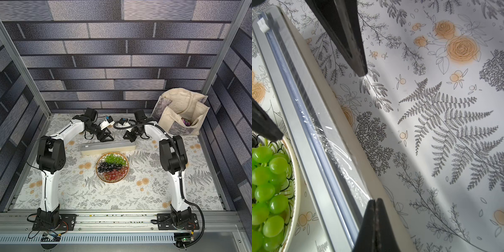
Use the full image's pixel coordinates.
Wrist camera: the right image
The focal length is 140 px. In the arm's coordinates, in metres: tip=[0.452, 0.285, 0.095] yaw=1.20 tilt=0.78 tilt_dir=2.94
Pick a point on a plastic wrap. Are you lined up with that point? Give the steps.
Plastic wrap: pixel (344, 161)
Where the gripper would land if lowered straight down: (384, 194)
Gap right in the image ~ -0.032 m
Gap up in the image ~ 0.030 m
Image right, in the arm's axes = (cos(yaw), sin(yaw)) = (cos(1.20), sin(1.20)) = (0.362, 0.932)
Image up, in the arm's axes = (-sin(yaw), cos(yaw)) = (-0.932, 0.362)
Move = gap right * image right + gap up * image up = -0.032 * (0.362, 0.932) + 0.030 * (-0.932, 0.362) = (-0.040, -0.019) m
New position = tip + move = (0.452, 0.285) + (-0.040, -0.019) = (0.412, 0.266) m
Distance to move = sqrt((-0.040)**2 + (-0.019)**2) = 0.044 m
Lined up (within 0.02 m)? 0.044 >= 0.02, so no
